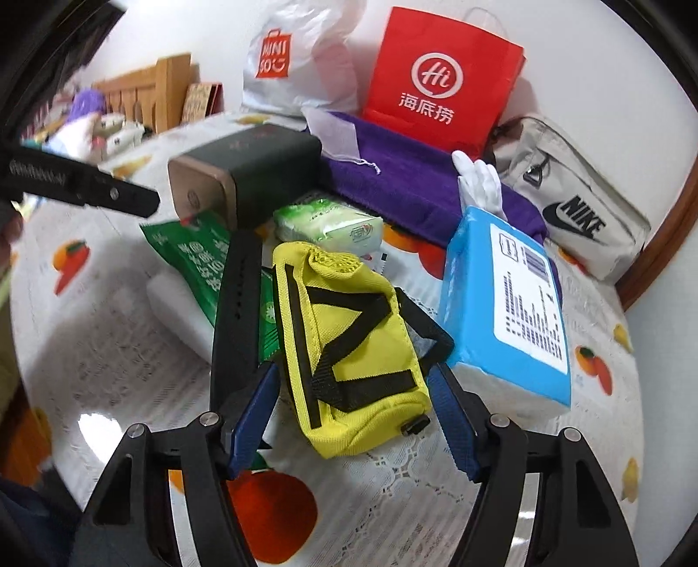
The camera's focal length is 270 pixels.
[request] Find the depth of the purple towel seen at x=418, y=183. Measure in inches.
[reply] 13.1 inches.
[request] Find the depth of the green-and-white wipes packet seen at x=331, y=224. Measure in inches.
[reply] 6.7 inches.
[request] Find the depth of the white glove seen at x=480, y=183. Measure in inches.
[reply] 10.2 inches.
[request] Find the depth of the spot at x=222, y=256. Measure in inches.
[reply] 5.7 inches.
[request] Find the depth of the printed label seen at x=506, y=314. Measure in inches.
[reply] 5.2 inches.
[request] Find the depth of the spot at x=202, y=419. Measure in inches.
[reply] 2.7 inches.
